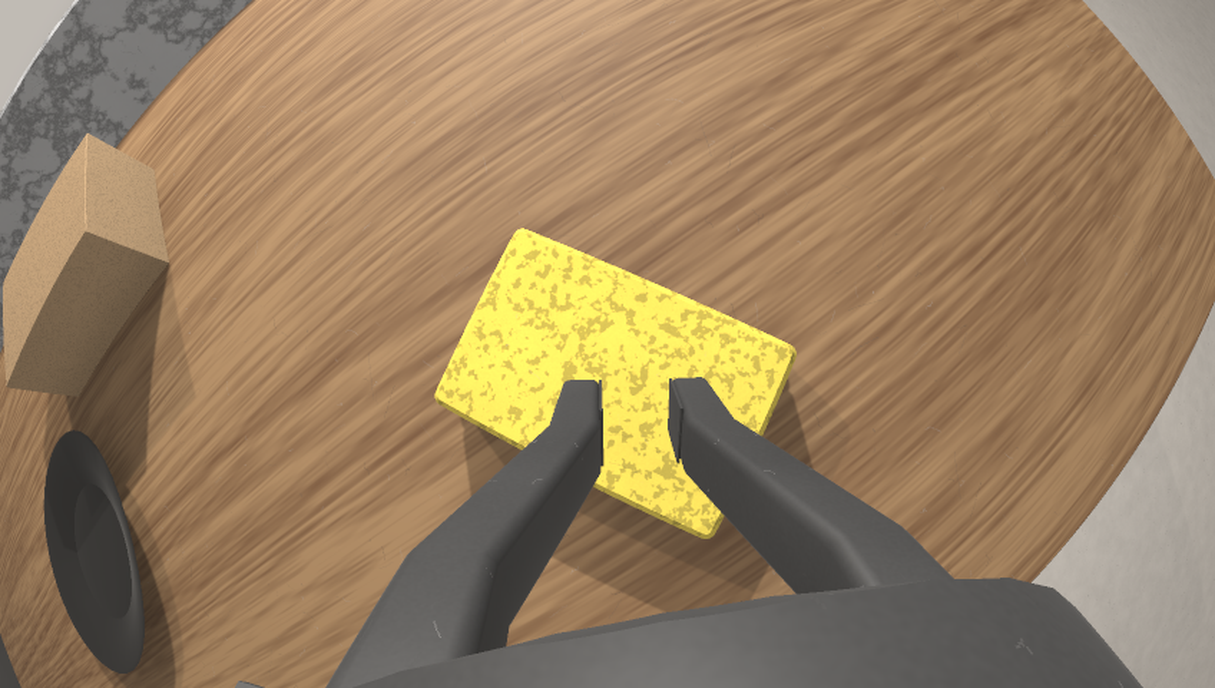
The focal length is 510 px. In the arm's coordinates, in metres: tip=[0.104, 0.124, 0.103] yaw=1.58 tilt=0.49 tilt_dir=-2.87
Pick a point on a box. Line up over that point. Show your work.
Box: pixel (80, 270)
Where the gripper would land: (641, 408)
Offset right in the picture ≈ -0.317 m
Offset up in the picture ≈ 0.073 m
Picture right, in the arm's axes = (cos(yaw), sin(yaw)) = (cos(1.58), sin(1.58)) = (-0.009, 1.000)
Picture up, in the arm's axes = (-sin(yaw), cos(yaw)) = (-1.000, -0.009)
Move = offset right * picture right + offset up * picture up = -0.317 * (-0.009, 1.000) + 0.073 * (-1.000, -0.009) = (-0.070, -0.318) m
Target = tip + move = (0.104, 0.124) + (-0.070, -0.318) = (0.034, -0.194) m
Length of the move = sqrt((-0.070)^2 + (-0.318)^2) = 0.326 m
Lined up before moving (within 0.02 m)? 0.326 >= 0.02, so no
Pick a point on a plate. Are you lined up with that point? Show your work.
Plate: pixel (93, 553)
Where the gripper would land: (641, 408)
Offset right in the picture ≈ -0.396 m
Offset up in the picture ≈ -0.115 m
Picture right, in the arm's axes = (cos(yaw), sin(yaw)) = (cos(1.58), sin(1.58)) = (-0.009, 1.000)
Picture up, in the arm's axes = (-sin(yaw), cos(yaw)) = (-1.000, -0.009)
Move = offset right * picture right + offset up * picture up = -0.396 * (-0.009, 1.000) + (-0.115) * (-1.000, -0.009) = (0.119, -0.395) m
Target = tip + move = (0.104, 0.124) + (0.119, -0.395) = (0.223, -0.271) m
Length of the move = sqrt(0.119^2 + (-0.395)^2) = 0.413 m
Lined up (within 0.02 m)? 0.413 >= 0.02, so no
